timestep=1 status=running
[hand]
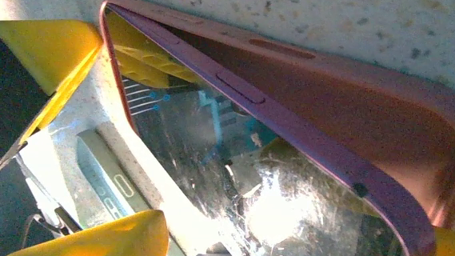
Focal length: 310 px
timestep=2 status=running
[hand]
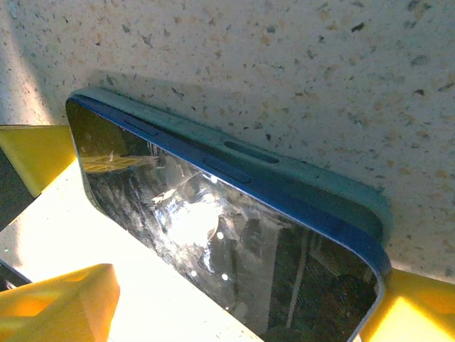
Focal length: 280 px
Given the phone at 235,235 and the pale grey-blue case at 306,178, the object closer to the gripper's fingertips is the phone.
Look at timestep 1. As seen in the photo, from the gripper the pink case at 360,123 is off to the right.
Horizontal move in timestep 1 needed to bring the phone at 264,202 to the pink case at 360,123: right.
